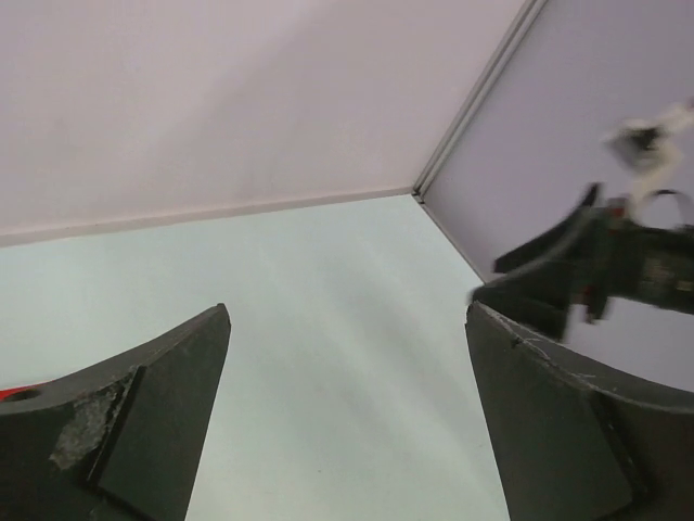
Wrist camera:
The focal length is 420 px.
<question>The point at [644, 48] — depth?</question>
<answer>0.694 m</answer>
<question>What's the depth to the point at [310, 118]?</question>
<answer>0.737 m</answer>
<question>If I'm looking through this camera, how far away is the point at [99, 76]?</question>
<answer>0.508 m</answer>
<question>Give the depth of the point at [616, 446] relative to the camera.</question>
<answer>0.066 m</answer>
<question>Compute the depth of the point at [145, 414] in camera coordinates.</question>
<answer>0.089 m</answer>
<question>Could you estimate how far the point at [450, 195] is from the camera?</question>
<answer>1.058 m</answer>
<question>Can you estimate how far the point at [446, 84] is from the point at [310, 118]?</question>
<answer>0.314 m</answer>
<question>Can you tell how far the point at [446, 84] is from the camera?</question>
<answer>0.861 m</answer>
